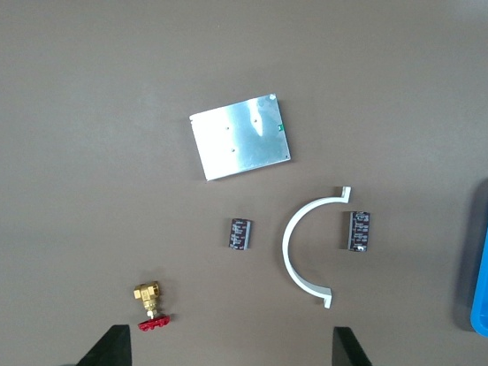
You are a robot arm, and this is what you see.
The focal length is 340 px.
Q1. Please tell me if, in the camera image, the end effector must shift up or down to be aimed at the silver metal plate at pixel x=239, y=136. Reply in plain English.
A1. Up, in the image.

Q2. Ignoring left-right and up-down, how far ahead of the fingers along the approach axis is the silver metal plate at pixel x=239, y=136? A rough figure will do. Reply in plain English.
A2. Estimated 0.36 meters.

